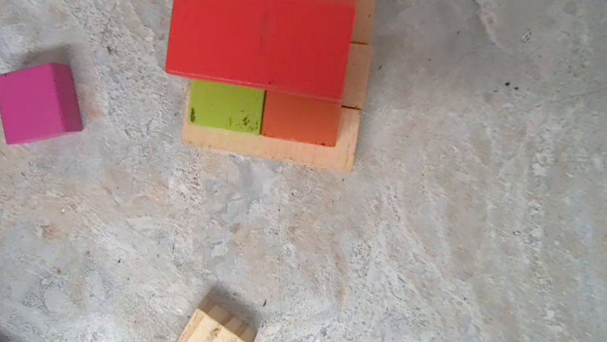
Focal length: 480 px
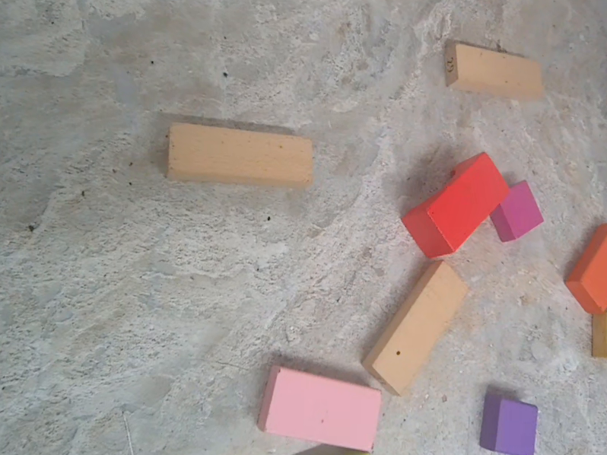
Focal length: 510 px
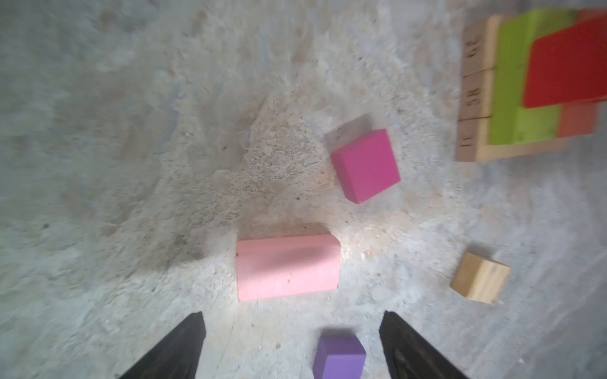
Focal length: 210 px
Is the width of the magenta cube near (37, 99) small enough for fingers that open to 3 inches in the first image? yes
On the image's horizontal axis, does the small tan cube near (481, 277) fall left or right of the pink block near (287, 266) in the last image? right
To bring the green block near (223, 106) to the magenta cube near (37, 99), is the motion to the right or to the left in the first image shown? left
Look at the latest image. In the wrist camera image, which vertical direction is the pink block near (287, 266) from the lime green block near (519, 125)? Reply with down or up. down
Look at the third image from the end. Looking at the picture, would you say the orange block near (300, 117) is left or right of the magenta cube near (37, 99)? right
